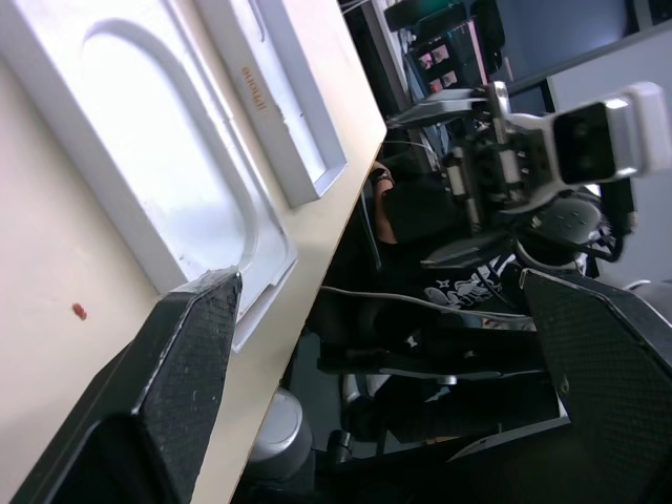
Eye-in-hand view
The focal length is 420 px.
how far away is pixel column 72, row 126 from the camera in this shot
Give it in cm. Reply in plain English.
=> The range from the camera to pixel column 72, row 126 is 15.9 centimeters.
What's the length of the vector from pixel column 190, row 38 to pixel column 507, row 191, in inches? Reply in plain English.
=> The distance separating pixel column 190, row 38 and pixel column 507, row 191 is roughly 8.3 inches.
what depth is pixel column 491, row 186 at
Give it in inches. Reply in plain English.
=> Measured from the camera, pixel column 491, row 186 is 10.4 inches away.
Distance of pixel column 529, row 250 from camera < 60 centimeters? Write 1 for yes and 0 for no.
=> 1
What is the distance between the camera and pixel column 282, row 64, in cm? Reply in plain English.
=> From the viewpoint of this photo, pixel column 282, row 64 is 35.8 centimeters away.
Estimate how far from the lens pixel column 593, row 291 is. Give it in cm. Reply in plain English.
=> Relative to the camera, pixel column 593, row 291 sits at a depth of 7.6 centimeters.
